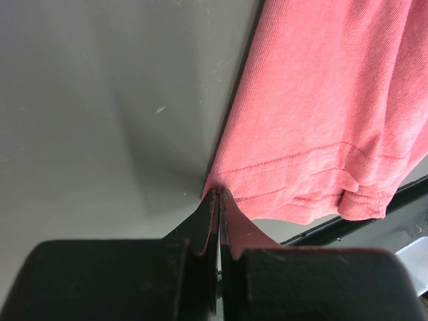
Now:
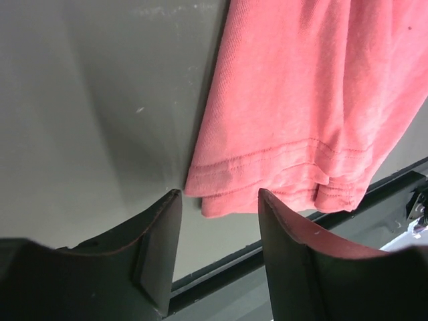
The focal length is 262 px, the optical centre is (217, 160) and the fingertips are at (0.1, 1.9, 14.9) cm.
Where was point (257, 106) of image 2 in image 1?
[289, 109]
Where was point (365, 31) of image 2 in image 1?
[425, 24]
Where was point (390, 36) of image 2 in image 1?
out of view
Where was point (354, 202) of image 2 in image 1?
[383, 211]
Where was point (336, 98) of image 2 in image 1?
[379, 101]
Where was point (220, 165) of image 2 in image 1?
[242, 171]
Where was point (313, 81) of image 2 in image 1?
[355, 81]
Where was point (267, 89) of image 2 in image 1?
[303, 90]
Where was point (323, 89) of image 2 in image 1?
[365, 89]
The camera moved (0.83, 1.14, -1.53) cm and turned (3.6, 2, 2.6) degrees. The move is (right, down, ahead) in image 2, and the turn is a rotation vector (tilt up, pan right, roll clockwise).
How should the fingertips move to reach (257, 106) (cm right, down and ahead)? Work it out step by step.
In image 1: (289, 109)
Lens distortion: small
Without the rotation = (289, 109) rotated by (-3.6, -2, -2.6) degrees = (277, 123)
Disparity in x = 277 - 257 = 20 px
Pixels from centre = 277 - 217 = 60 px
Depth = (focal length × move right - pixels from centre × move ahead) / disparity = (262 × 0.83 - 60 × (-1.53)) / 20 = (217.46 - (-91.8)) / 20 = 309.26 / 20 = 15.5 cm
Right of the camera = (x - centre x) × depth / focal length = (257 - 217) × 15.5 / 262 = 2.4 cm
Down from the camera = (y - centre y) × depth / focal length = (106 - 160) × 15.5 / 262 = -3.2 cm
From the fingertips = (right, down, depth) - fingertips = (2.4, -3.2, 15.5) - (0.1, 1.9, 14.9) = (2.3, -5.1, 0.6) cm
Between the fingers? no
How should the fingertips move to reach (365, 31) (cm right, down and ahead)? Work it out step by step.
In image 1: (425, 24)
Lens distortion: small
Without the rotation = (425, 24) rotated by (-3.6, -2, -2.6) degrees = (399, 39)
Disparity in x = 399 - 365 = 34 px
Pixels from centre = 399 - 217 = 182 px
Depth = (focal length × move right - pixels from centre × move ahead) / disparity = (262 × 0.83 - 182 × (-1.53)) / 34 = (217.46 - (-278.46)) / 34 = 495.92 / 34 = 14.6 cm
Right of the camera ≈ 8.4 cm
Down from the camera ≈ -7.3 cm
From the fingertips = (right, down, depth) - fingertips = (8.4, -7.3, 14.6) - (0.1, 1.9, 14.9) = (8.3, -9.2, -0.3) cm
Between the fingers? no
